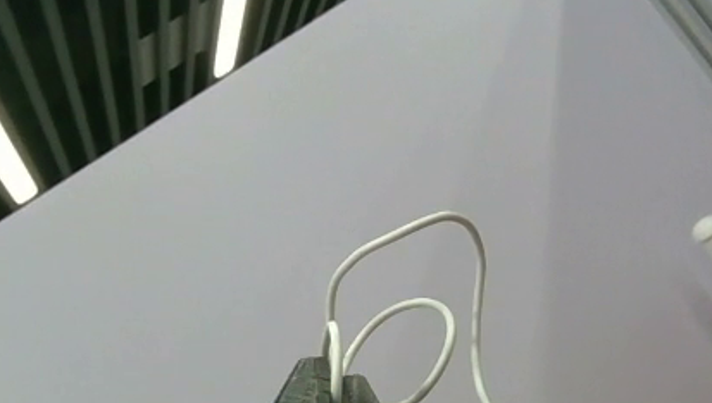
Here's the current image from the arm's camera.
Operator: Is it the case that the surface at (164, 7) is closer to the camera than the surface at (638, 154)? True or false?
Robot: False
Operator: Is it the case that the surface at (145, 259) is closer to the camera than the surface at (24, 166)? True or false?
Robot: True
Operator: Is it the case that the surface at (26, 69) is closer to the camera than the surface at (264, 61)? True or false?
Robot: False
Operator: Depth of the surface at (700, 254) from the viewer?
Robot: Looks like 29.5in.
Operator: What is the distance between the surface at (24, 166) and the surface at (638, 154), measured point to point?
Robot: 118.3in
